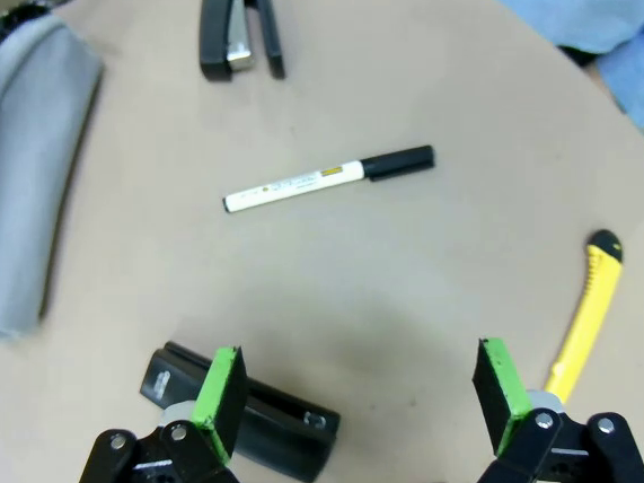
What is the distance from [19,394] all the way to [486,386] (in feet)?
0.991

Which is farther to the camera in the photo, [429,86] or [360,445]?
[429,86]

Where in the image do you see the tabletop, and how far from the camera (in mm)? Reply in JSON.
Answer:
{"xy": [449, 263], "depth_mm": 258}

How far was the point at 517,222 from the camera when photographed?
265 mm

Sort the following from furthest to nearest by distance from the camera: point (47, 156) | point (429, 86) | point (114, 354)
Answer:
point (429, 86) > point (114, 354) > point (47, 156)

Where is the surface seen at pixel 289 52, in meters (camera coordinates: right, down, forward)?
(-0.023, -0.132, 0.266)

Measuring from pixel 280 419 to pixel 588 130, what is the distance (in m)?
0.311

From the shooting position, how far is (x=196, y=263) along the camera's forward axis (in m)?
0.247

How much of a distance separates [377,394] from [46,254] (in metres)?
0.232

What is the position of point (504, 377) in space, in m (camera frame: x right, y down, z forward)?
(0.052, 0.039, 0.105)

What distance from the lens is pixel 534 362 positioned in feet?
0.839

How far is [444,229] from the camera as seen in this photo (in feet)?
0.854

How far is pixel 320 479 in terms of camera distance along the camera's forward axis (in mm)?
238

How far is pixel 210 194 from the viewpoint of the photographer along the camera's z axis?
0.252 metres

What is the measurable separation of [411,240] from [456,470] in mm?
164

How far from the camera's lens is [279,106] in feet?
0.856

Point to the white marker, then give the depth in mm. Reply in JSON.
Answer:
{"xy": [315, 179], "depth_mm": 253}

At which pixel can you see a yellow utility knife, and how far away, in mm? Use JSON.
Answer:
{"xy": [584, 309], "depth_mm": 257}

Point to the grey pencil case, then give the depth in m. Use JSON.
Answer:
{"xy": [26, 161], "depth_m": 0.197}

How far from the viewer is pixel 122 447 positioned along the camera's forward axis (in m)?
0.085

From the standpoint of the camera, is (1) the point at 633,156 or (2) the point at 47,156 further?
(1) the point at 633,156
